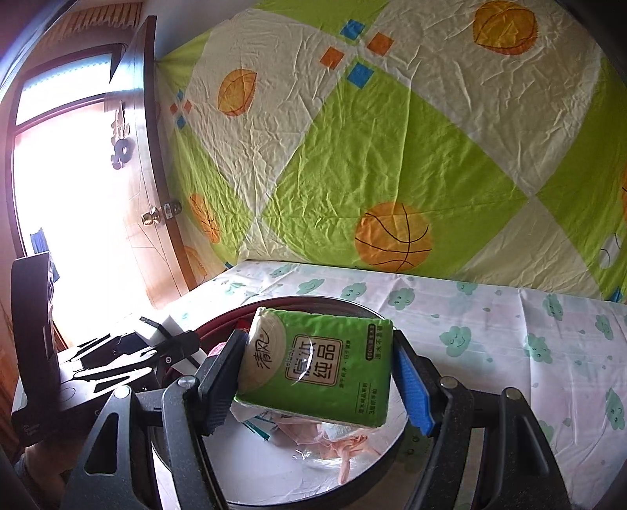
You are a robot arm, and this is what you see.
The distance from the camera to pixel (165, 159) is 67.5 centimetres.
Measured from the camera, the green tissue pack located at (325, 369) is 9.2 centimetres away.
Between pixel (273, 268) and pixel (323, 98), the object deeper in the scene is pixel (273, 268).
